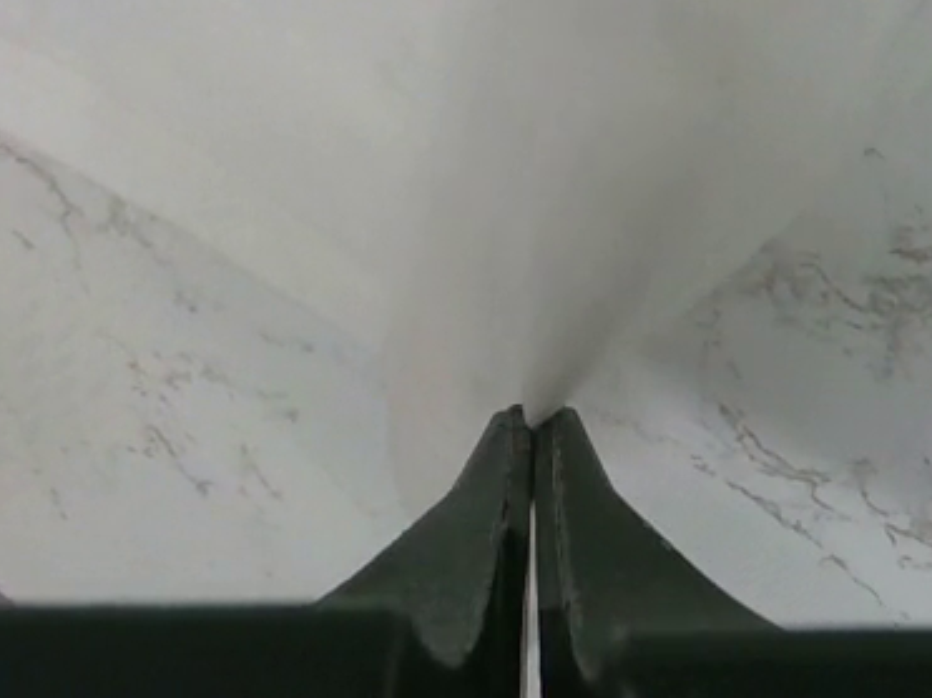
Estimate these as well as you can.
i need the depth for the white cloth seen at (486,11)
a. 2.8 inches
b. 5.8 inches
b
What's the sideways correction so the jaws line up with the white cloth seen at (486,11)?
left 0.3 inches
